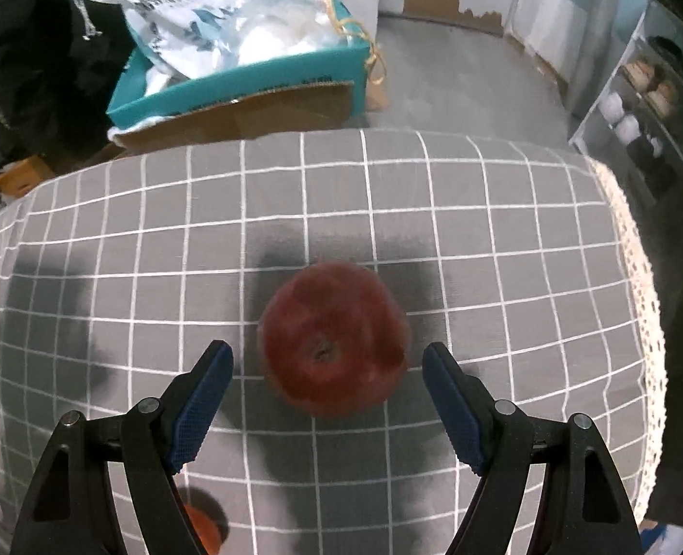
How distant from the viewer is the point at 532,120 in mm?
760

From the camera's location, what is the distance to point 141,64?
0.306 meters

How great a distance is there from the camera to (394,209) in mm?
180

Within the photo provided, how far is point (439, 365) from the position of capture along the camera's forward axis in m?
0.097

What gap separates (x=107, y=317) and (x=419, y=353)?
0.207 m

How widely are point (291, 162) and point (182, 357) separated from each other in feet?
0.460

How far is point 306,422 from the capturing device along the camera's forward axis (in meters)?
0.150

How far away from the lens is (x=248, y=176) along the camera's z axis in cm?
17.8

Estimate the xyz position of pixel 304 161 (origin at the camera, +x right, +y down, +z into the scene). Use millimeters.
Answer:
(-23, -74, 179)

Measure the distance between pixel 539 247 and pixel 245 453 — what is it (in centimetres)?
22.9

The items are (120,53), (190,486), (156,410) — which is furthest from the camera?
(120,53)

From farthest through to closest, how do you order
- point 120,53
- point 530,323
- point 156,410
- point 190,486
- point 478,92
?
point 478,92 → point 120,53 → point 530,323 → point 190,486 → point 156,410

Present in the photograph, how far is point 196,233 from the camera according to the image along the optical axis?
0.580ft

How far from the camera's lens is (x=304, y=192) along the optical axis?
0.179 m

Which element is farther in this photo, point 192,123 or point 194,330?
point 192,123

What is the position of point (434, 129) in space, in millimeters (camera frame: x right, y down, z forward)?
(253, -395, 702)

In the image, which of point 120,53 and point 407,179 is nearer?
point 407,179

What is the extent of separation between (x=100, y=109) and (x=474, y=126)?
965 millimetres

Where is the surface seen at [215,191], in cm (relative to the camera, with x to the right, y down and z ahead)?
(-8.2, -5.6, 17.8)

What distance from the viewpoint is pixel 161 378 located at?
15.3cm

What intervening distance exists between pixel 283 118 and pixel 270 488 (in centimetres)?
39.9

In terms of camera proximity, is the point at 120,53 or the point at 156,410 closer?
the point at 156,410

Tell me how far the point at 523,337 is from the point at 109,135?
51.6 centimetres
